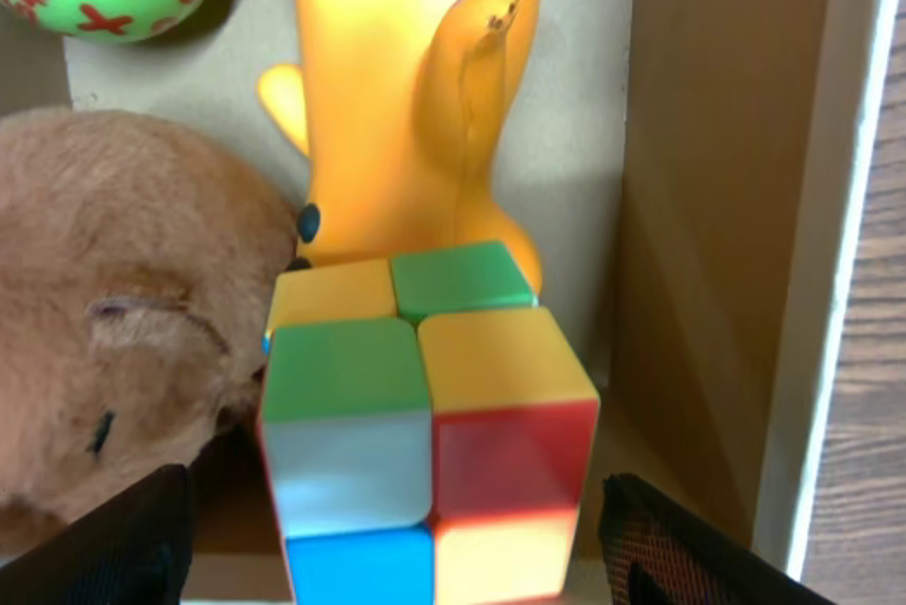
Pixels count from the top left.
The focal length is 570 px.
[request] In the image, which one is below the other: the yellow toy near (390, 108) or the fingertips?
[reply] the fingertips
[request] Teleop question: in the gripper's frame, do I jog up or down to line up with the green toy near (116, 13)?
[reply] up
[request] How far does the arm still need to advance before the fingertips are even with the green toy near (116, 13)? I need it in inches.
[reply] roughly 3.2 inches
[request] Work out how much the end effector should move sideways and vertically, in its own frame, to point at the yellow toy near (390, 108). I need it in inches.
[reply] 0.1 inches left and 2.2 inches up
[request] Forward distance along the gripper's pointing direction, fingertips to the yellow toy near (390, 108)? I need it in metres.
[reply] roughly 0.055 metres
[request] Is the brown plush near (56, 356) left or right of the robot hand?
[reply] left
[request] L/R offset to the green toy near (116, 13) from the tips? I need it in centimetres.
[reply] 6.9 centimetres left
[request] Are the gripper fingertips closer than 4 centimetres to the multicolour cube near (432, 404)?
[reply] yes
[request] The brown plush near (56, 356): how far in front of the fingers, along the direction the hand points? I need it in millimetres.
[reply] roughly 12 millimetres
